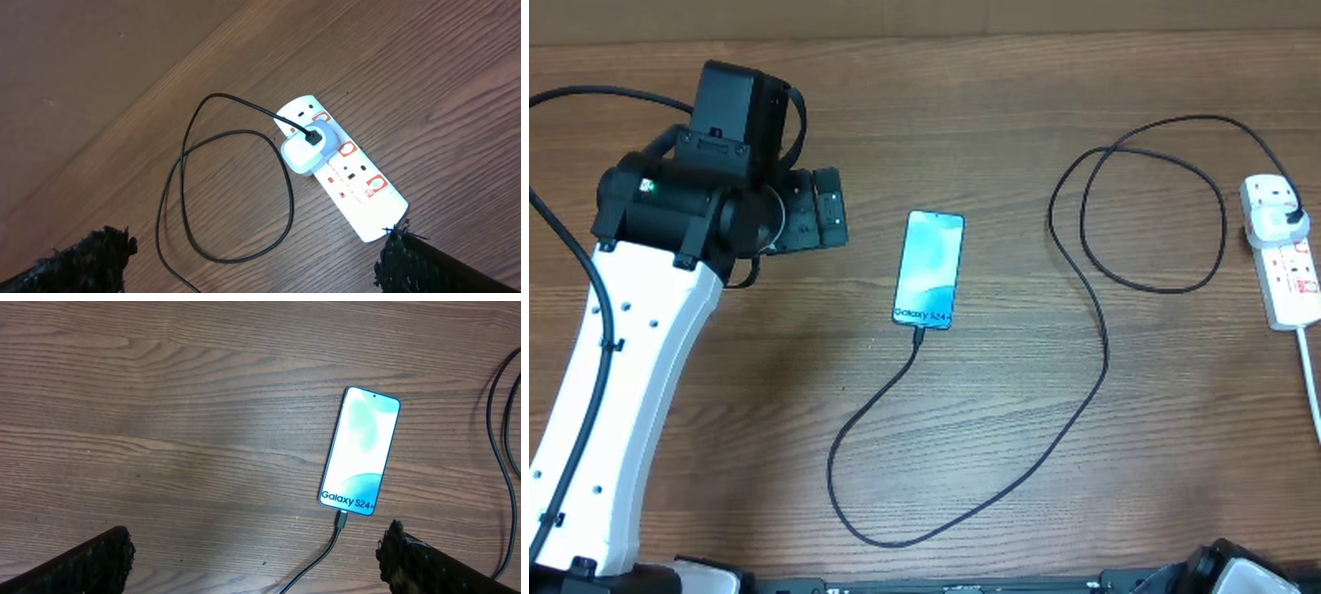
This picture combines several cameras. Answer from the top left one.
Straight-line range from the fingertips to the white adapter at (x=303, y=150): 23 cm.
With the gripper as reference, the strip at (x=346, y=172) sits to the right.
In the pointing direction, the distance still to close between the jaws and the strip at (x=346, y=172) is 21 cm.
